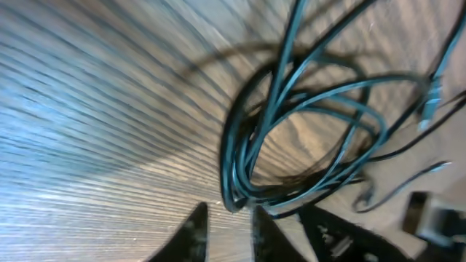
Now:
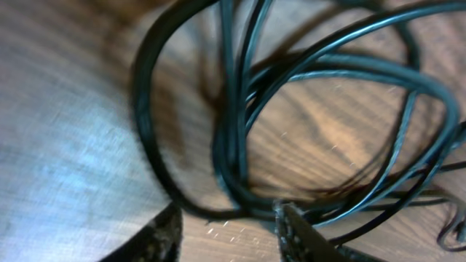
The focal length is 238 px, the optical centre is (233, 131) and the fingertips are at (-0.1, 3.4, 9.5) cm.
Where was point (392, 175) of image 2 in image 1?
[340, 165]
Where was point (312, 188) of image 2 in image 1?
[283, 175]
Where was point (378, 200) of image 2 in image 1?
[328, 183]
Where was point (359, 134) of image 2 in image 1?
[322, 138]
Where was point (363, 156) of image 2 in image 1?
[321, 152]
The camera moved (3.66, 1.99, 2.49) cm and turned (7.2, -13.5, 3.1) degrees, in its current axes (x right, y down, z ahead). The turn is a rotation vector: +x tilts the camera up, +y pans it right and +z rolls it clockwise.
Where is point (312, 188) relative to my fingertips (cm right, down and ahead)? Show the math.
In image 1: (283, 175)
Lens distortion: small
With the camera's turn undone = (283, 175) rotated by (-7.2, 13.5, -3.1) degrees = (352, 207)
Parallax in x = 352 - 312 = 40 px
Pixels from centre = 352 - 233 = 119 px
Depth = (focal length * move right - pixels from centre * move ahead) / parallax = (238 * 3.66 - 119 * 2.49) / 40 = (871.08 - 296.31) / 40 = 574.77 / 40 = 14.4 cm
Right of the camera = (x - centre x) * depth / focal length = (312 - 233) * 14.4 / 238 = 4.8 cm
Down from the camera = (y - centre y) * depth / focal length = (188 - 131) * 14.4 / 238 = 3.4 cm
From the fingertips = (right, down, depth) - fingertips = (4.8, 3.4, 14.4) - (-0.1, 3.4, 9.5) = (4.9, 0.0, 4.9) cm
Between the fingers? no
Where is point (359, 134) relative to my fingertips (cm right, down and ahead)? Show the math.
In image 1: (322, 138)
Lens distortion: small
With the camera's turn undone = (322, 138) rotated by (-7.2, 13.5, -3.1) degrees = (396, 164)
Parallax in x = 396 - 359 = 37 px
Pixels from centre = 396 - 233 = 163 px
Depth = (focal length * move right - pixels from centre * move ahead) / parallax = (238 * 3.66 - 163 * 2.49) / 37 = (871.08 - 405.87) / 37 = 465.21 / 37 = 12.6 cm
Right of the camera = (x - centre x) * depth / focal length = (359 - 233) * 12.6 / 238 = 6.7 cm
Down from the camera = (y - centre y) * depth / focal length = (134 - 131) * 12.6 / 238 = 0.2 cm
From the fingertips = (right, down, depth) - fingertips = (6.7, 0.2, 12.6) - (-0.1, 3.4, 9.5) = (6.8, -3.2, 3.1) cm
Between the fingers? no
